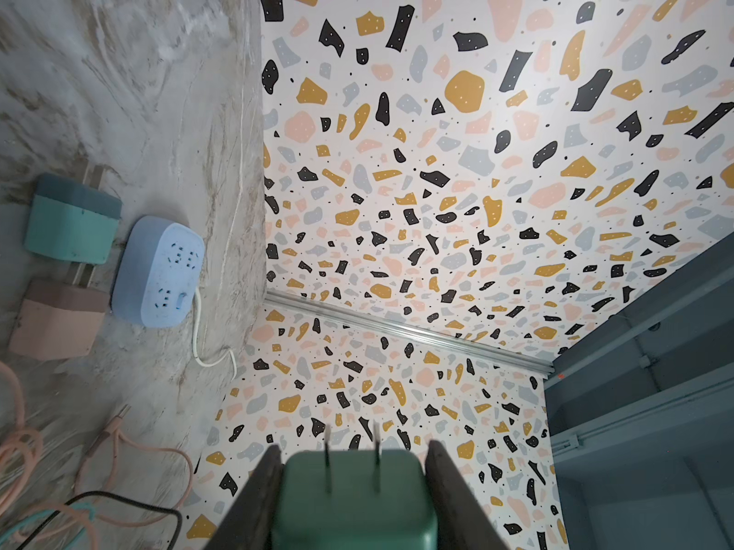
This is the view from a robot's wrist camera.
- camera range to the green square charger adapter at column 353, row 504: 7.4 cm.
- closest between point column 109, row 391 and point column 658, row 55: Point column 109, row 391.
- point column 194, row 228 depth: 37.4 cm.
